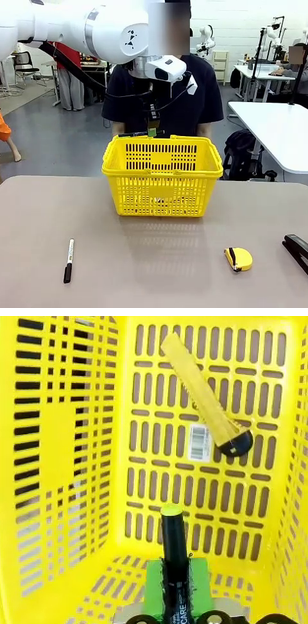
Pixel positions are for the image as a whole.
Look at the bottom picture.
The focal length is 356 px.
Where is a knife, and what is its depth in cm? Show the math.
Pixel: (206, 398)
Endpoints: (162, 345), (243, 453)
Size in the image = √((243 - 162)² + (453 - 345)²) = 135 px
Physical size ≈ 14.0 cm
Distance from the camera = focal length · physical size / size in the image = 356 · 14.0 / 135 = 36.9 cm
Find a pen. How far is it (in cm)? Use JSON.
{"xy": [173, 543], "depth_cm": 13.9}
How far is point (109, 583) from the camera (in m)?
0.37
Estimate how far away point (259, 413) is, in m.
0.35
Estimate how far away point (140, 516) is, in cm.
41.7
